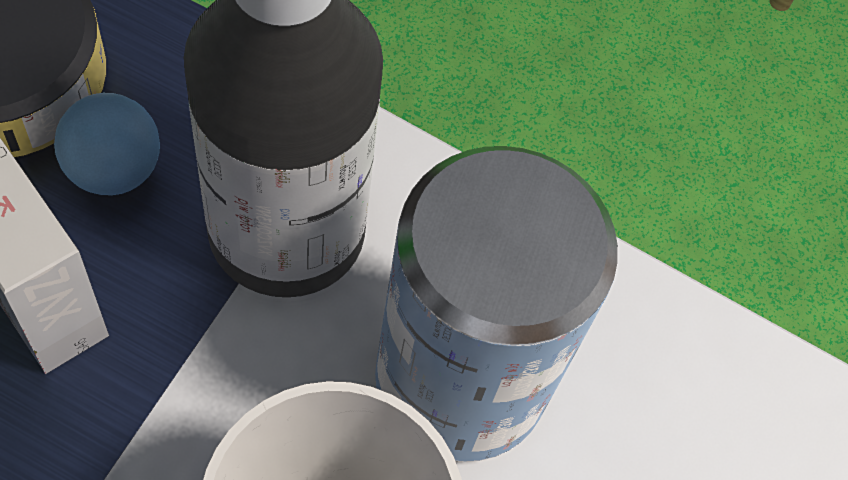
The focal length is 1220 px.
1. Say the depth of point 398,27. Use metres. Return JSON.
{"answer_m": 1.496}
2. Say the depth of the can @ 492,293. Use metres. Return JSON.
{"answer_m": 0.348}
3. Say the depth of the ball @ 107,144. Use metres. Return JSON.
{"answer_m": 0.455}
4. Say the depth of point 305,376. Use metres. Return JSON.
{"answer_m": 0.461}
